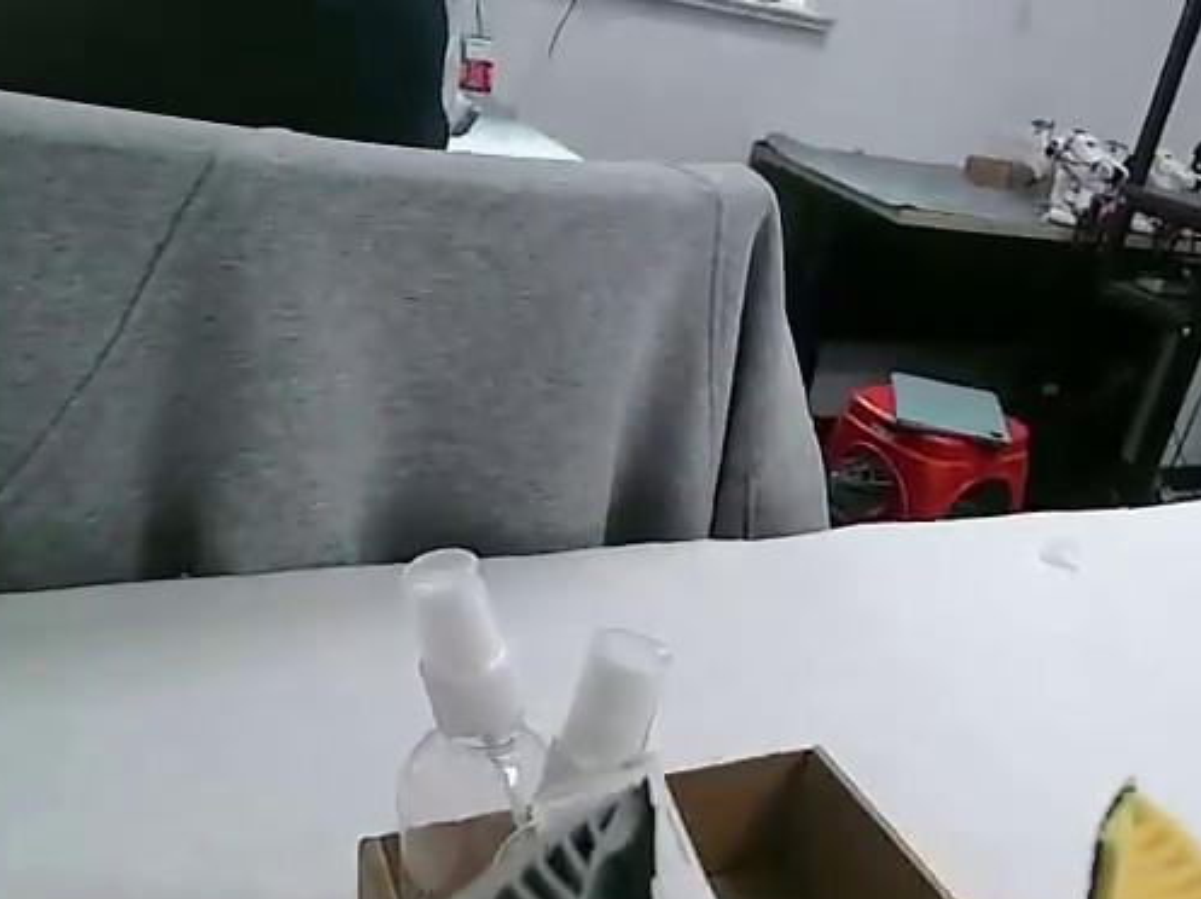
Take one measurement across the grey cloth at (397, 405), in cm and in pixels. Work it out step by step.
Real size ≈ 18.3 cm
Edge pixels: (397, 148), (397, 559)
Size in pixels = 559 - 148 = 411 px
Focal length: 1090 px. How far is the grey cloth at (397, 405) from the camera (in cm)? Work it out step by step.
Distance from the camera = focal length × real size / size in pixels = 1090 × 18.3 / 411 = 48.5 cm
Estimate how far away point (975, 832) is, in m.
0.397
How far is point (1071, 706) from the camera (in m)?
0.472
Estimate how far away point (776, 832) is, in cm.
37.9
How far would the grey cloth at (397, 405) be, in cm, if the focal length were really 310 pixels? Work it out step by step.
Distance from the camera = focal length × real size / size in pixels = 310 × 18.3 / 411 = 13.8 cm
